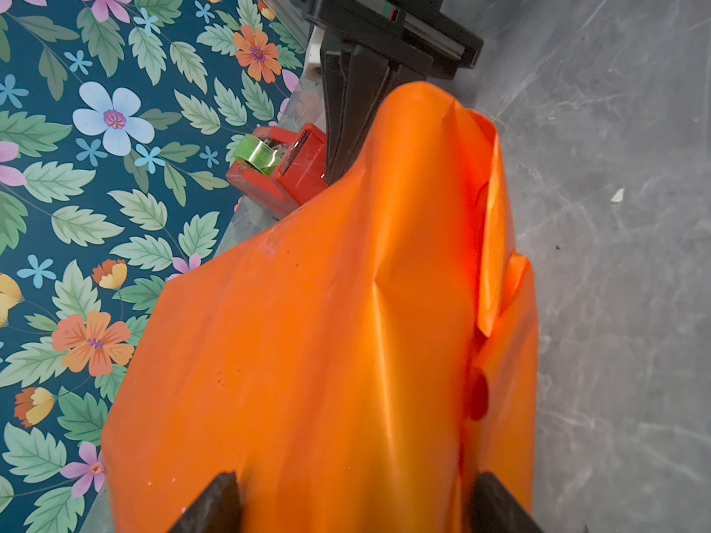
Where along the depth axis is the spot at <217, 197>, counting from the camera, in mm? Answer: The estimated depth of the spot at <217, 197> from the camera is 568 millimetres.
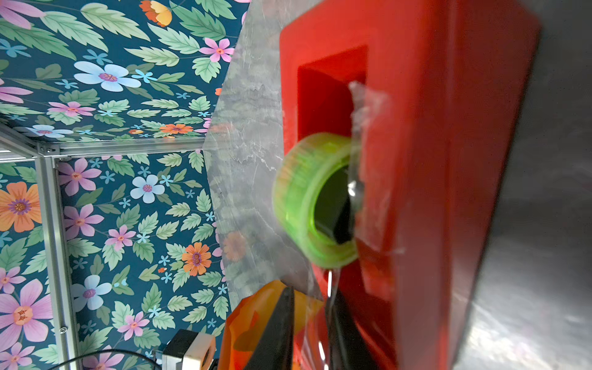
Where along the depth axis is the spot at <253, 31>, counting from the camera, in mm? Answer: The estimated depth of the spot at <253, 31> from the camera is 251 millimetres.
